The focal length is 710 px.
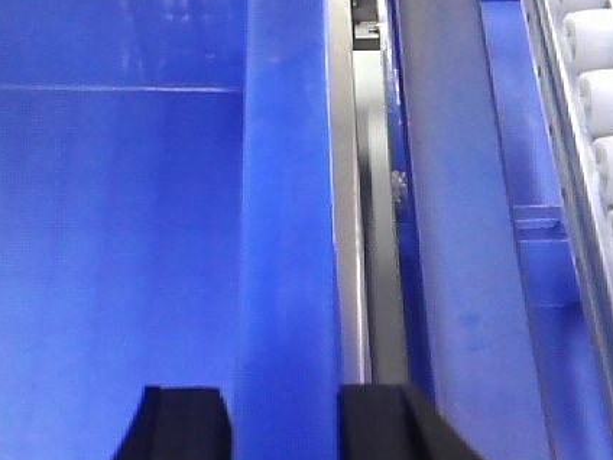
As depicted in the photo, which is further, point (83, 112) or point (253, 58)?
point (83, 112)

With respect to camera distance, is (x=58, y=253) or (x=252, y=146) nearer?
(x=252, y=146)

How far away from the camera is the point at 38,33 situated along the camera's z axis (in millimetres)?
288

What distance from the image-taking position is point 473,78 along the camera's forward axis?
293 millimetres

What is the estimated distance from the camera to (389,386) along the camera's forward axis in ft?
0.372

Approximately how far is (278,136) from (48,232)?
0.169 metres

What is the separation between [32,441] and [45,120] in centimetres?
13.9

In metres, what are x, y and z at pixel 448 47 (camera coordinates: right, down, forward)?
(0.059, -0.076, 0.302)

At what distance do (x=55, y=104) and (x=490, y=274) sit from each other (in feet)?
0.663

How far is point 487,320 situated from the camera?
0.805ft

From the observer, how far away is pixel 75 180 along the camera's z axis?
0.301 metres

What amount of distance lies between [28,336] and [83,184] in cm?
6.8

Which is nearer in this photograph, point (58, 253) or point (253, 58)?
point (253, 58)

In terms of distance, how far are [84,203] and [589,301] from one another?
0.703ft

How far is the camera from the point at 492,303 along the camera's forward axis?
0.248 meters

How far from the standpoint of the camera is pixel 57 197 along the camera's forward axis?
0.978ft

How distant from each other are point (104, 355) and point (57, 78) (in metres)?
0.129

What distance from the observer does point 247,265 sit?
13.9 centimetres

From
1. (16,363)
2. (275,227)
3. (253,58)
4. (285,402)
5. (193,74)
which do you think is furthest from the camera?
(193,74)

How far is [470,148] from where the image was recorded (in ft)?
0.914

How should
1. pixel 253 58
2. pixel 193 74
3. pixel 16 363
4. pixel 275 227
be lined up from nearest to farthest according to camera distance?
pixel 275 227, pixel 253 58, pixel 16 363, pixel 193 74

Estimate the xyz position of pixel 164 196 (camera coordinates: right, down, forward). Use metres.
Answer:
(-0.061, -0.015, 0.303)

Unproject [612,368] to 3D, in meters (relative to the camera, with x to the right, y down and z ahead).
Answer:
(0.119, 0.054, 0.287)
